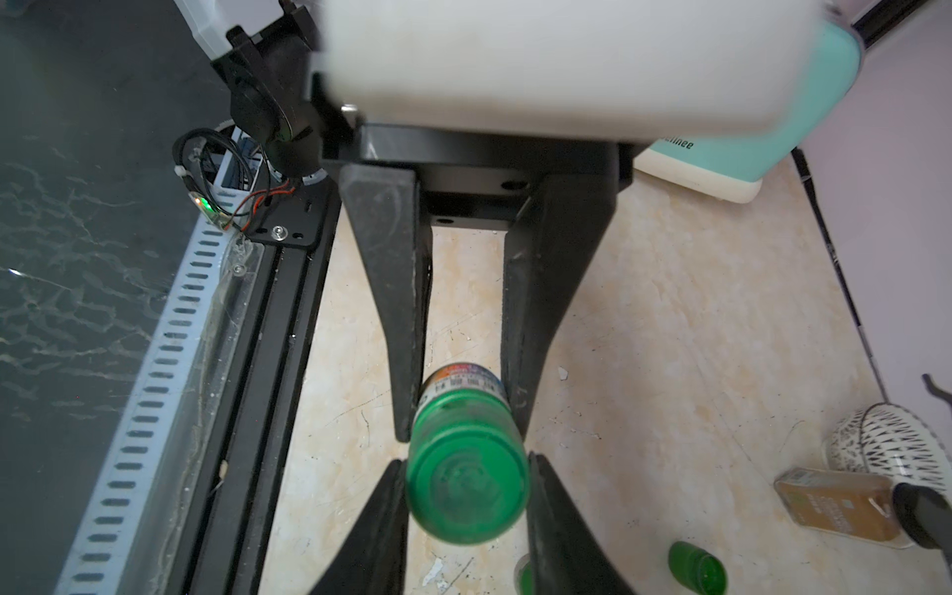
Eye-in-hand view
[request] please estimate depth for the green paint jar near [467, 463]
[reply] approx. 8.6 cm
[request] For a two-finger grasp, how wide is the green paint jar near [467, 463]?
[reply] approx. 3.0 cm
